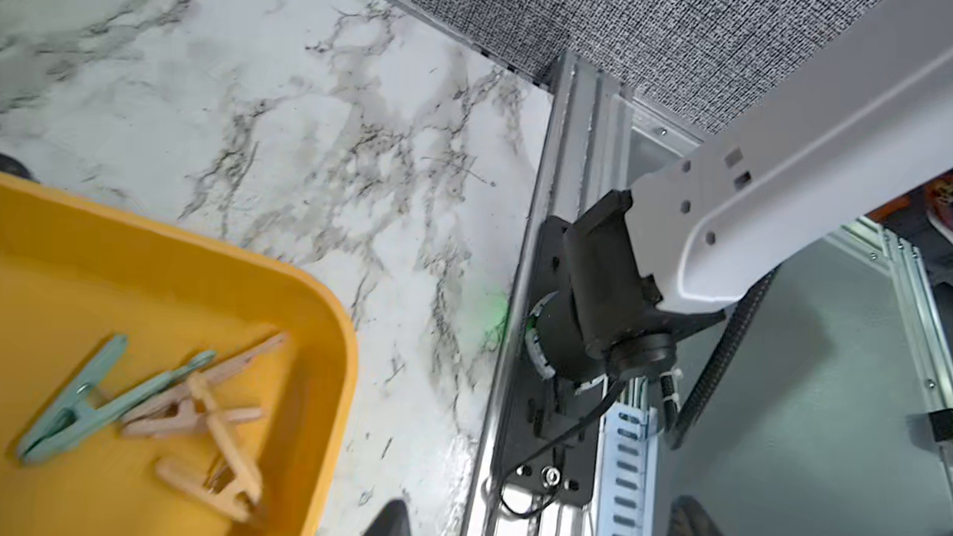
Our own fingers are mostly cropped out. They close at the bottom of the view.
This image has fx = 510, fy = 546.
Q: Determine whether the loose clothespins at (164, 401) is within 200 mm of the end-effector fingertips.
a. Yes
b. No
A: b
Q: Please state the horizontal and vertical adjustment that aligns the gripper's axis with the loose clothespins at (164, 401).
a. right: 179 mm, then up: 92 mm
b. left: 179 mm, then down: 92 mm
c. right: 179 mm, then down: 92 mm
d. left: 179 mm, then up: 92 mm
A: b
